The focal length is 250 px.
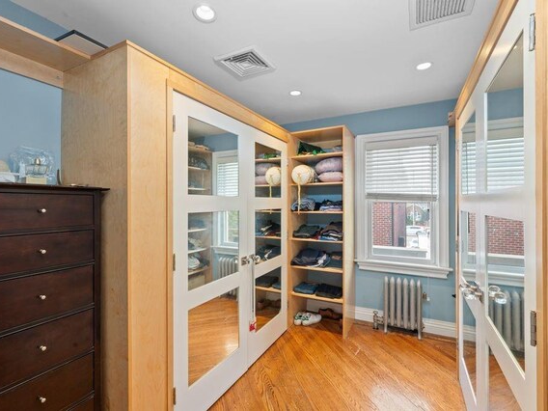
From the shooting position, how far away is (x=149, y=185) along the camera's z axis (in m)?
1.39

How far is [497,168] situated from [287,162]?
6.72 feet

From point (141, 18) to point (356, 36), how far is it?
1.35 metres

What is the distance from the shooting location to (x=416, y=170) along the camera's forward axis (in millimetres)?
2856

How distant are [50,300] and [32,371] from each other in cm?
29

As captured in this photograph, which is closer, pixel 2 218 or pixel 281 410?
pixel 2 218

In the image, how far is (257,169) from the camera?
2.41 metres

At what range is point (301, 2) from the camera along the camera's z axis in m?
1.40

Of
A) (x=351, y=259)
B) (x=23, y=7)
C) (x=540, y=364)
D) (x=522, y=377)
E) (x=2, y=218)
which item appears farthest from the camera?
(x=351, y=259)

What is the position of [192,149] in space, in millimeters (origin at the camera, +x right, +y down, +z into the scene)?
(-540, -375, 1692)

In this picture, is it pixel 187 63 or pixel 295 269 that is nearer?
pixel 187 63

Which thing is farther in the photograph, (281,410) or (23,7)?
(281,410)

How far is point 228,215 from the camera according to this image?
6.62 ft

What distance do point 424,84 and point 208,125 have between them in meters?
2.03

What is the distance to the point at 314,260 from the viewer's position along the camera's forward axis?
2.93 m

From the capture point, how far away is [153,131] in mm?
1416

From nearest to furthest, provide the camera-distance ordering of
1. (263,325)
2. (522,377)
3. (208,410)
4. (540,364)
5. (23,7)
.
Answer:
(540,364) < (522,377) < (23,7) < (208,410) < (263,325)

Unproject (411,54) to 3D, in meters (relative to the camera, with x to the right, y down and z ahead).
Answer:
(1.04, -1.13, 1.87)

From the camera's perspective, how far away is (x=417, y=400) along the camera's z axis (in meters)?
1.85

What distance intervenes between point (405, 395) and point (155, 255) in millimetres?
2100

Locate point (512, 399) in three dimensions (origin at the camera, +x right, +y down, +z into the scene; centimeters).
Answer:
(93, 75, 95)

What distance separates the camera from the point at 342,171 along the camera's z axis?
2816mm

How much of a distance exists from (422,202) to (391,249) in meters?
0.65
